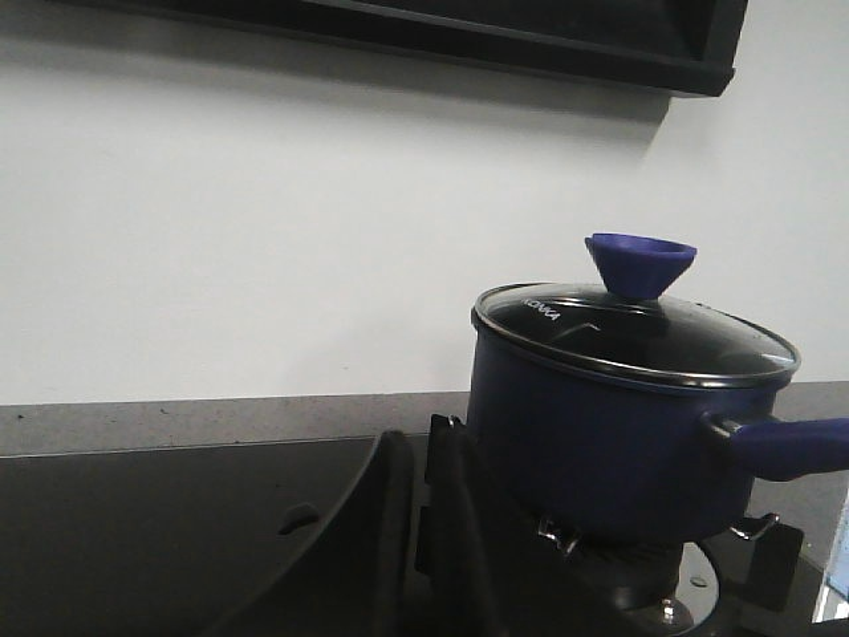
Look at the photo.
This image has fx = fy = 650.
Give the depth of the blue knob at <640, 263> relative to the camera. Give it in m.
It's about 0.342 metres away.

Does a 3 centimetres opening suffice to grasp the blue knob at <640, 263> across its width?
no

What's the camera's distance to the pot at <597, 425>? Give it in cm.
Approximately 30.0 centimetres.

